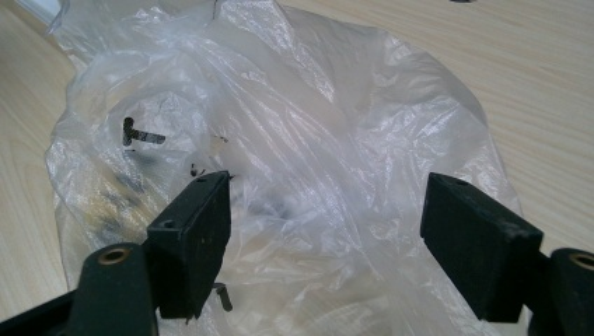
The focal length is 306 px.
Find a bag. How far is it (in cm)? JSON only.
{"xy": [280, 105], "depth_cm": 20.4}
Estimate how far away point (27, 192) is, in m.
0.233
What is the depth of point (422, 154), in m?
0.184
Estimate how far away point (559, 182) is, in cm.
20.4
